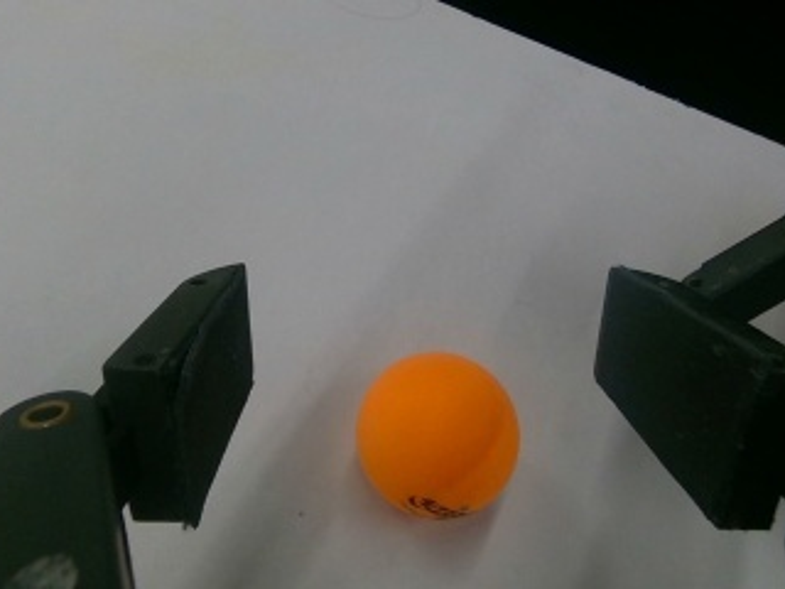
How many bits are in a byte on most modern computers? Eight bits
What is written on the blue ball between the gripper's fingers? The ball is orange, not blue, and the dark marking near its bottom is too unclear to read.
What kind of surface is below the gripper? It is a plain, smooth, whitish-grey surface with soft shadows on it.
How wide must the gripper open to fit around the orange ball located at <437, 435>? 38 mm
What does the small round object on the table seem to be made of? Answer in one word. Plastic
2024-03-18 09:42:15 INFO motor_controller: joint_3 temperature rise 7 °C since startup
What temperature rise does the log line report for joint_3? The log line reports a temperature rise of 7 °C for joint_3.
